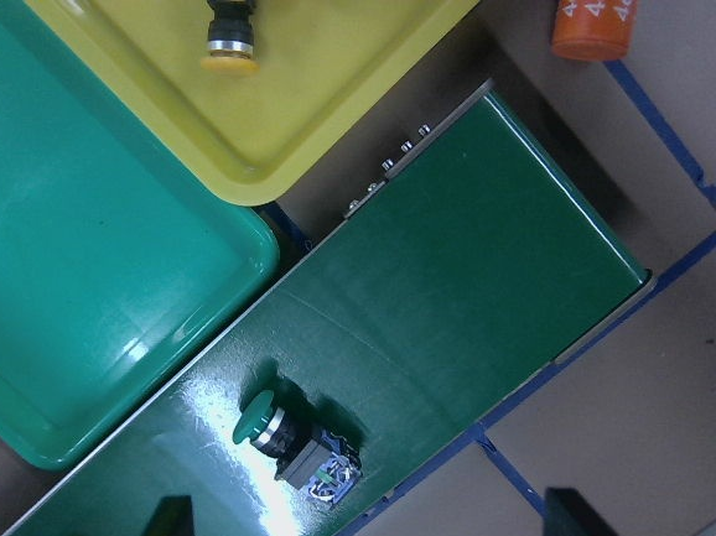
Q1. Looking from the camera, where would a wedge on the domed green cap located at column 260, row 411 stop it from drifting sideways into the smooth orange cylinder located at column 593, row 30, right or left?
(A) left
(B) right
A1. (B)

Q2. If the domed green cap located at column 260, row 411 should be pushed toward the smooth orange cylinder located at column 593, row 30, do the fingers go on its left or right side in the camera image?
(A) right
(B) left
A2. (B)

